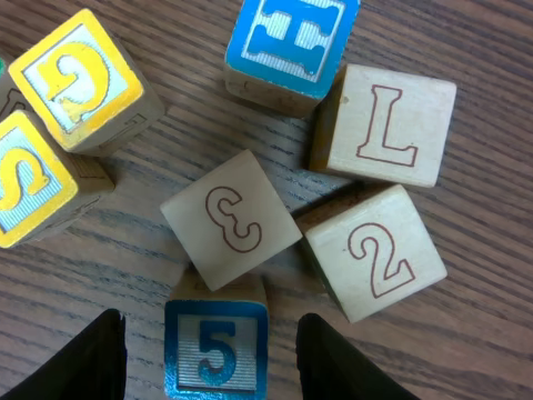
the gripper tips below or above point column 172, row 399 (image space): above
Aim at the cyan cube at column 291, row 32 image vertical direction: up
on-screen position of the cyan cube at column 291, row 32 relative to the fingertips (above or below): above
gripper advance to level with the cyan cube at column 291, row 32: 3.5 cm
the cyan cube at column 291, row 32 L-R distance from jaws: right by 1.9 cm
